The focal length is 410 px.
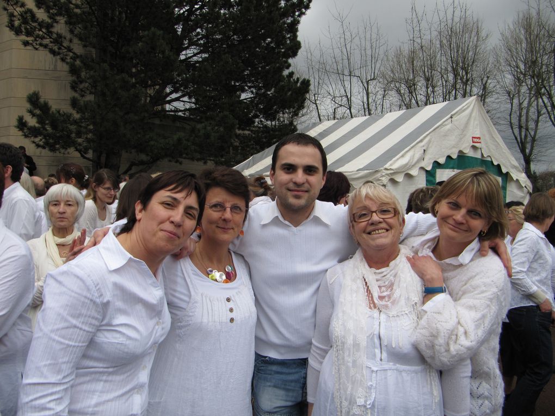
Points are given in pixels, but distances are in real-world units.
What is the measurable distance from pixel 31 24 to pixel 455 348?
1319 centimetres

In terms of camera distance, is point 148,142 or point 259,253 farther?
point 148,142

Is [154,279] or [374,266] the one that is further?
[374,266]

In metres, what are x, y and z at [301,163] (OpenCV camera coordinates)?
(0.13, -0.25, 2.26)

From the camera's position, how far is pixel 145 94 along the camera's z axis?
1056cm

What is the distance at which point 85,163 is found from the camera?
1320cm

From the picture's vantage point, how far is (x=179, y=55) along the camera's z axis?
12125 mm

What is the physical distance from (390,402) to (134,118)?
10229mm

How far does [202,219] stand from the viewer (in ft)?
6.57

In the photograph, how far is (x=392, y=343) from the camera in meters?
1.83

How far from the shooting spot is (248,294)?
2.03m

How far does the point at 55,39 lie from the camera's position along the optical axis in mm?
11344

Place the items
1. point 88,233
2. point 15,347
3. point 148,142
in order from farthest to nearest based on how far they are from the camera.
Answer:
point 148,142 > point 88,233 > point 15,347

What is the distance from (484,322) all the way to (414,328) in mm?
293

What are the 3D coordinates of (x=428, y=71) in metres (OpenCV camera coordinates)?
(6.51, -5.89, 17.66)

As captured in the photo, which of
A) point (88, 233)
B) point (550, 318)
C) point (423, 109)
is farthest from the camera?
point (423, 109)

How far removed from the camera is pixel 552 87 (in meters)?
17.6

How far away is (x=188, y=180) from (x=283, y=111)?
38.1 feet

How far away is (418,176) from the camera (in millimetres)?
7645

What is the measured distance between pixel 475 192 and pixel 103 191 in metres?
4.28

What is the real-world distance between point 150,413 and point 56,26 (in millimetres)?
13798

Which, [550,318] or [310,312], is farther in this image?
[550,318]

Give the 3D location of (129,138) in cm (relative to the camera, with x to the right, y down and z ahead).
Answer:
(-382, -180, 1058)
